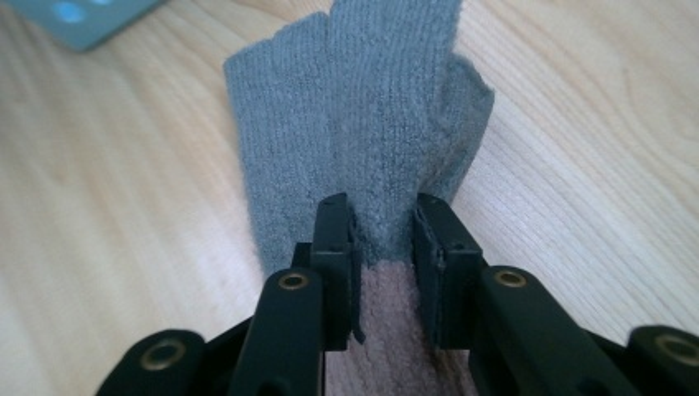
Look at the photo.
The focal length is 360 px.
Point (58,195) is 0 cm above the table.
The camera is 15 cm above the table.
